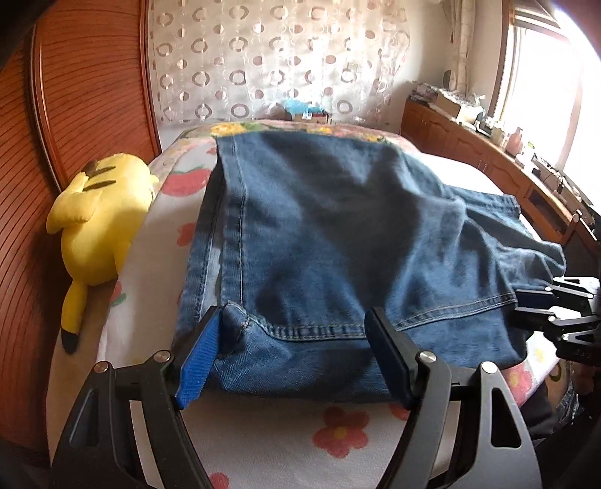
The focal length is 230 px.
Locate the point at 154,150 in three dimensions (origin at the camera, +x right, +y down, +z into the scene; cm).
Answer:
(-72.2, -53.5, 95.8)

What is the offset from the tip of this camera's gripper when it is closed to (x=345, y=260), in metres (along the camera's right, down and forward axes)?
(0.035, -0.031, 0.027)

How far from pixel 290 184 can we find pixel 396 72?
2249 mm

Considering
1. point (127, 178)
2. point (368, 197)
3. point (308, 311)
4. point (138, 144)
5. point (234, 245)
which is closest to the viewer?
point (308, 311)

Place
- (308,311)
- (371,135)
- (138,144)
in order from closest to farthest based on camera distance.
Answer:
1. (308,311)
2. (138,144)
3. (371,135)

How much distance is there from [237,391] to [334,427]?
0.06 meters

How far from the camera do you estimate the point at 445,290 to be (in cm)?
14.7

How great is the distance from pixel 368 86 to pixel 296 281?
7.144ft

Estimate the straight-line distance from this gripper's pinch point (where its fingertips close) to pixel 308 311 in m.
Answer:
0.009

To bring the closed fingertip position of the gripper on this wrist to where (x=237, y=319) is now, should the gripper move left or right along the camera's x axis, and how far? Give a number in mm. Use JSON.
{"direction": "left", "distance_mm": 28}

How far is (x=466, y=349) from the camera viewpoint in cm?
11.6

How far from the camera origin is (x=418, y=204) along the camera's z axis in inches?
6.62

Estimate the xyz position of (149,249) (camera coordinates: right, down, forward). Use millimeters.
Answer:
(-139, -5, 192)

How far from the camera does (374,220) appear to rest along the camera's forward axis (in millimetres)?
171

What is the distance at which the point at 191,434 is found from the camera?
0.10 meters

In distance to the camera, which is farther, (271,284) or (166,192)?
(166,192)

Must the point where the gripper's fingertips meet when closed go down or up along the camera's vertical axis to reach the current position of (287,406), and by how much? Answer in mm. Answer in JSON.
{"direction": "down", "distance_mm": 56}

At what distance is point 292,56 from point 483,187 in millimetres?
1825

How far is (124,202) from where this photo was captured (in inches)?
15.35

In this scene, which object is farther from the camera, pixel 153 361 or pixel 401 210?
pixel 401 210

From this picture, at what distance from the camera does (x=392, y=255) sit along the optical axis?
0.504 ft

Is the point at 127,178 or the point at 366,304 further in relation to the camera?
the point at 127,178

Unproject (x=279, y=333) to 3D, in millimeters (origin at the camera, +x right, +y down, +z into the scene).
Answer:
(-8, 43, 121)

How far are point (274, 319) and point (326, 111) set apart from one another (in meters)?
2.02

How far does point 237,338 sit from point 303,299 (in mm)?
47

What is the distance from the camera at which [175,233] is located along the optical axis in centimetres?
20.9

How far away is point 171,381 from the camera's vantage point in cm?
6.3
